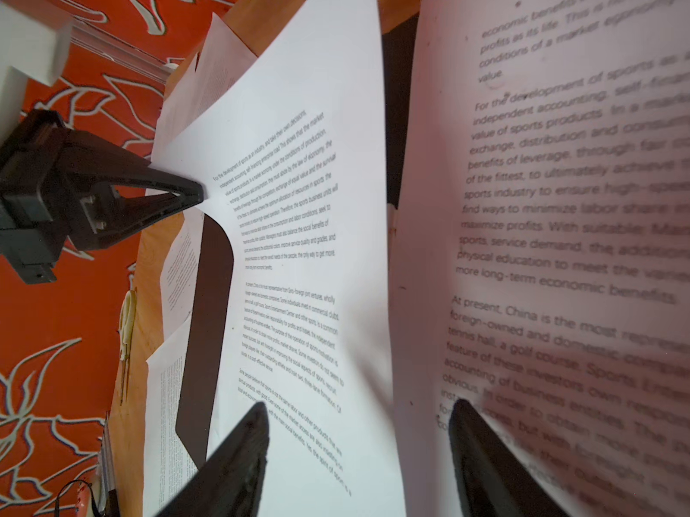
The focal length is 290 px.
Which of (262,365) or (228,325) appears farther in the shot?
(228,325)

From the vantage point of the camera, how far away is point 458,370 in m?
0.107

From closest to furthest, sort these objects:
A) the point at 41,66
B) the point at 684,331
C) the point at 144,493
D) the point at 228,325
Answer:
the point at 684,331 → the point at 41,66 → the point at 228,325 → the point at 144,493

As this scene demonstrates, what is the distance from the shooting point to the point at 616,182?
79 mm

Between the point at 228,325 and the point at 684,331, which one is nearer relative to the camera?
the point at 684,331

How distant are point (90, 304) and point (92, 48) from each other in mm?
482

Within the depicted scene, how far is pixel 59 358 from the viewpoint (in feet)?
2.102

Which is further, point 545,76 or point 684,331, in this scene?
point 545,76

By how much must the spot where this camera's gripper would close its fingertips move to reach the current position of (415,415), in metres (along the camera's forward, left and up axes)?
(0.023, -0.025, -0.012)

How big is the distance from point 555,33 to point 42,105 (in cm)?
81.1

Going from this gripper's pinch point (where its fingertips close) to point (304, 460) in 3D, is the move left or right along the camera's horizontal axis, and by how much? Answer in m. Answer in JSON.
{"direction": "left", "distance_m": 0.026}

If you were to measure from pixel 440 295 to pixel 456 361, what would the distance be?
0.078 feet

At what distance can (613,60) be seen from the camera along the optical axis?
81 mm

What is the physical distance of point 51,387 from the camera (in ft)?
2.107

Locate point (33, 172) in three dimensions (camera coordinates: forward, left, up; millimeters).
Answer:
(173, 176, 46)

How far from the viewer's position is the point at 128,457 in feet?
1.624

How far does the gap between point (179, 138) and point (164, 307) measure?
30.2cm

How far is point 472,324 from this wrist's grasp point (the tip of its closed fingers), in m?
0.051

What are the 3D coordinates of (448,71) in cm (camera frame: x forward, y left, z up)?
(12.2, -4.5, 7.6)

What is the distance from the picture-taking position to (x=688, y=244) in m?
0.068

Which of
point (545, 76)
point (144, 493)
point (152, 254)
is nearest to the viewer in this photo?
point (545, 76)

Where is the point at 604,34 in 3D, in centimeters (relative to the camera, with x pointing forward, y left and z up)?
(8.4, -8.1, 6.5)

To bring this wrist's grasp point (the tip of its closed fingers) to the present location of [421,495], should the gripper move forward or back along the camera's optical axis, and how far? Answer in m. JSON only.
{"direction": "forward", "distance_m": 0.019}

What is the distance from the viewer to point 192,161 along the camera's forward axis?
21.6cm

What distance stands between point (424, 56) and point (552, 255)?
9.9cm

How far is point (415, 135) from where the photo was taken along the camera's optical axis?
0.129 metres

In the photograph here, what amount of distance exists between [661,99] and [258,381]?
228 millimetres
